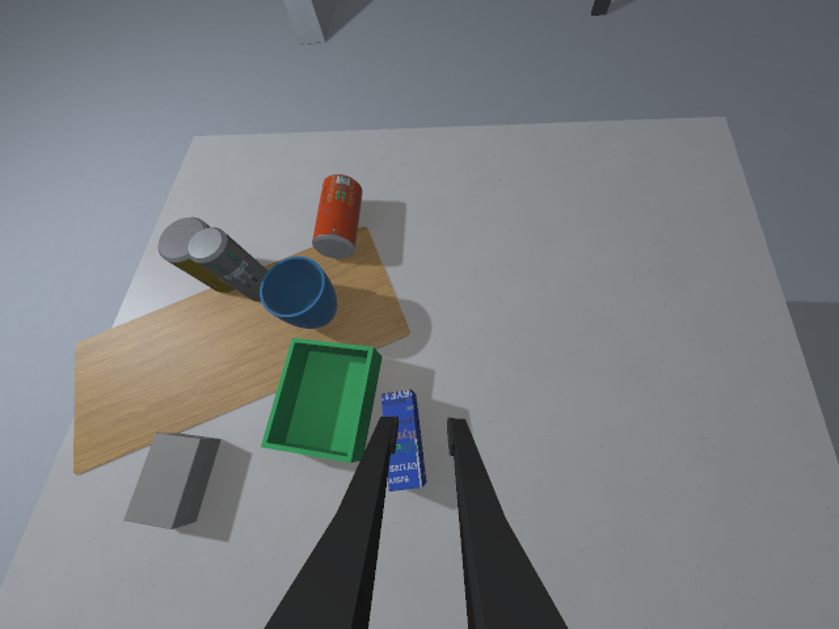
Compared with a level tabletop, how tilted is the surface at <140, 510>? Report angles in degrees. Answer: 0
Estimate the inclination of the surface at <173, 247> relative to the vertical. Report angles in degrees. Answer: 90
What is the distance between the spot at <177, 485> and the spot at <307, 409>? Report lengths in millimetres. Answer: 173
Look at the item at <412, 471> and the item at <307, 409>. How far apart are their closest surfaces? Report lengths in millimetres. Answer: 20
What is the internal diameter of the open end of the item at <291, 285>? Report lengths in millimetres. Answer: 81
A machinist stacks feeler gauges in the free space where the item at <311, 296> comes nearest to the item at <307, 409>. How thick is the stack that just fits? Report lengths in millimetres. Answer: 17
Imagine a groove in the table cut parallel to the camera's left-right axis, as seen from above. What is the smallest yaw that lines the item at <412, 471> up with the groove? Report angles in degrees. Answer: 83
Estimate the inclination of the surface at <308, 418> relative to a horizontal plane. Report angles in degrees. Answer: 0
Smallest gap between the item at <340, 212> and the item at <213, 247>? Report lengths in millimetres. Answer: 81
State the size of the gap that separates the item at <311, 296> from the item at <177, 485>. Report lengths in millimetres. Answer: 183
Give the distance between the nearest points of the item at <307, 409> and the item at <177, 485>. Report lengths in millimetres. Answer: 93
